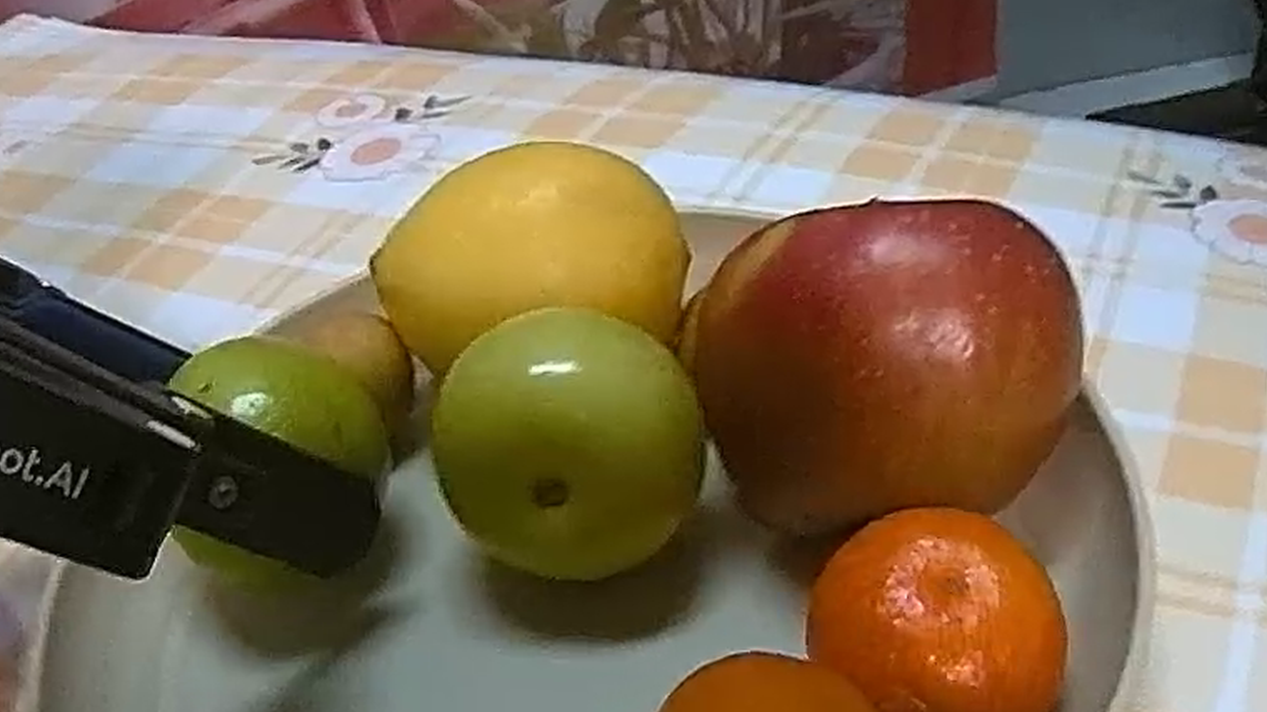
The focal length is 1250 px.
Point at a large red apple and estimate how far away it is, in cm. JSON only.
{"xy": [891, 354], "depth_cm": 19.1}
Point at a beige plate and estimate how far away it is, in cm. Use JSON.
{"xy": [435, 684], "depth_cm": 21.0}
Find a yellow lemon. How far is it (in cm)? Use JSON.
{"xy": [529, 225], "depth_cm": 23.1}
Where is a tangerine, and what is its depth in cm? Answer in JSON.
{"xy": [927, 609], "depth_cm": 17.3}
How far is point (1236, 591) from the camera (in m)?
0.22
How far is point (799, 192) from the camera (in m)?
0.33
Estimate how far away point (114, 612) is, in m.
0.21
